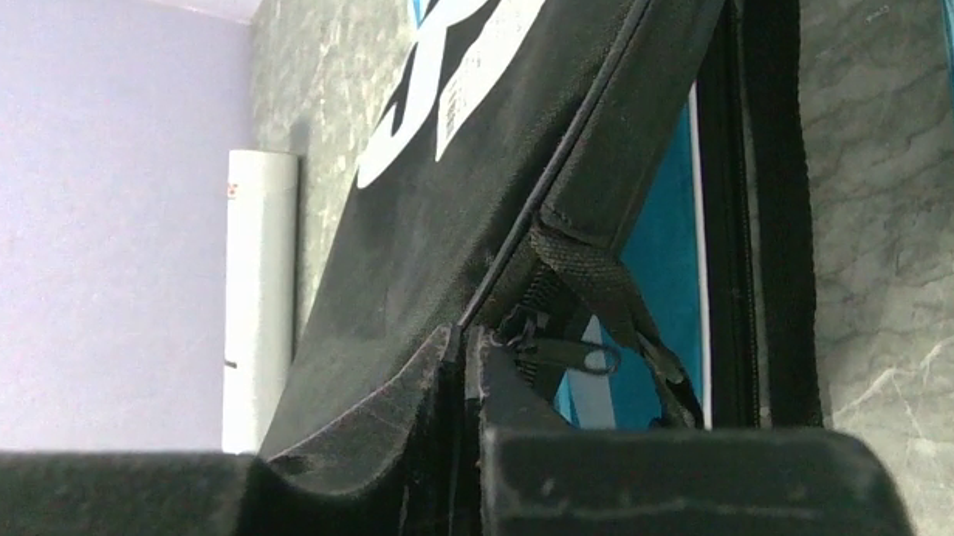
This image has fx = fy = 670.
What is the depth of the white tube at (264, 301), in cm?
62.0
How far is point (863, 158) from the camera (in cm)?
19.9
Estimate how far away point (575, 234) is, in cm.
14.3
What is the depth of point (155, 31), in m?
0.835
